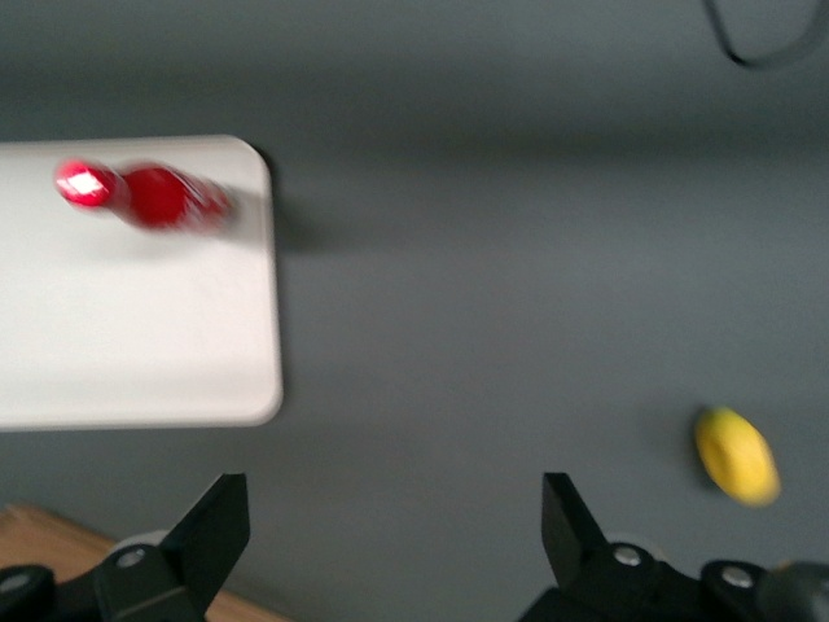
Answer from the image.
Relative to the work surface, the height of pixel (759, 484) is 54mm.
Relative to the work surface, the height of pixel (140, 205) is 137mm.
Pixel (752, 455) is 53mm above the work surface.
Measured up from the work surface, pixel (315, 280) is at 0mm.
